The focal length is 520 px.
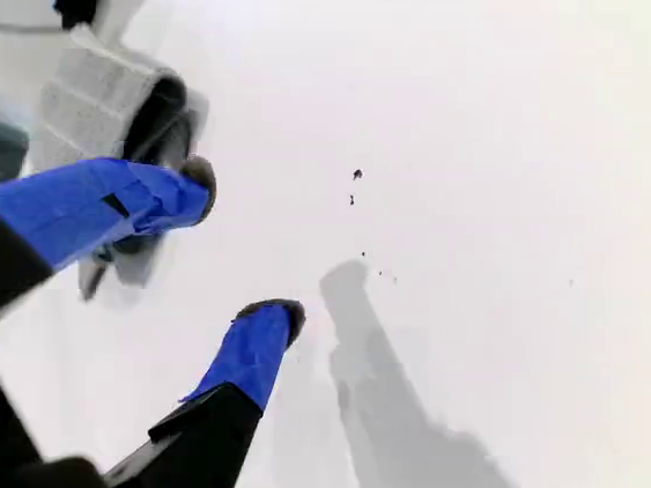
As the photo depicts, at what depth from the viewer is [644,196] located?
4.07 inches

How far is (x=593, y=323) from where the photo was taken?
0.101m

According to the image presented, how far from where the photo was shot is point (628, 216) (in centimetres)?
10.4

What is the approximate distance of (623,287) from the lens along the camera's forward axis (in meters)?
0.100

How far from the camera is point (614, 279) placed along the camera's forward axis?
101 millimetres

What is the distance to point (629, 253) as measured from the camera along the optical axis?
0.101m

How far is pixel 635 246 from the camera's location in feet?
0.331

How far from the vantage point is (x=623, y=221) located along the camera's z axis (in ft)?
0.341

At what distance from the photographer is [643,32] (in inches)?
4.52
